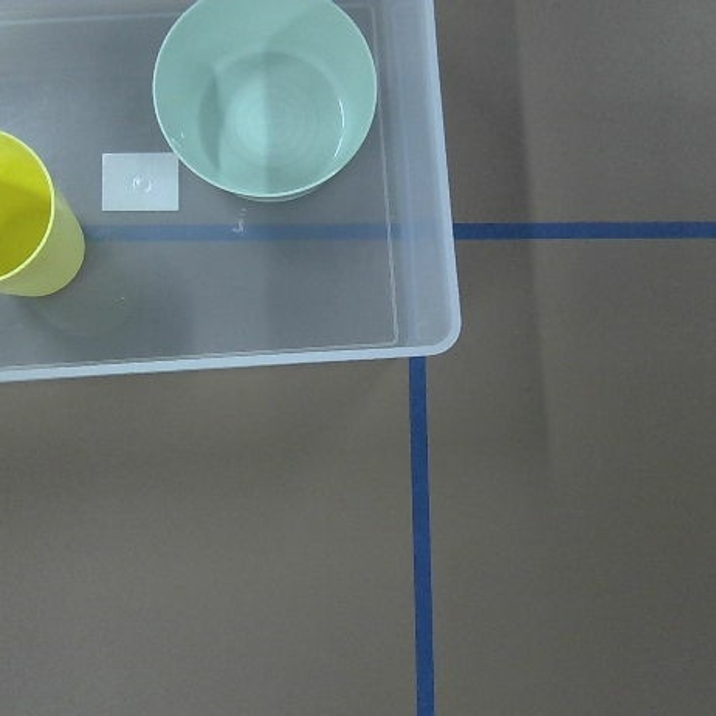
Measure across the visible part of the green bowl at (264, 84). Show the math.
Real span ≈ 12.1 cm
Endpoints: (154, 100), (375, 100)
Span in pixels = 375 - 154 = 221 px
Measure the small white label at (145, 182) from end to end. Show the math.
Real span ≈ 4.3 cm
Endpoints: (103, 182), (177, 182)
Span in pixels = 177 - 103 = 74 px
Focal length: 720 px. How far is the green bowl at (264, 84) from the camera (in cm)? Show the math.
Depth = focal length · real span / span in pixels = 720 · 12.1 / 221 = 39.4 cm
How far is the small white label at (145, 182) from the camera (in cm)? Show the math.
Depth = focal length · real span / span in pixels = 720 · 4.3 / 74 = 41.8 cm
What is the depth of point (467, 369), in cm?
42.3
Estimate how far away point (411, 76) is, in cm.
37.6
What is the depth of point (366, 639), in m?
0.41
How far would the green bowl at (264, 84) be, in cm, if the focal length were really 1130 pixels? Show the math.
Depth = focal length · real span / span in pixels = 1130 · 12.1 / 221 = 61.9 cm
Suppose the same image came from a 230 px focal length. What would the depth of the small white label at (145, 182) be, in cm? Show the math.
Depth = focal length · real span / span in pixels = 230 · 4.3 / 74 = 13.4 cm
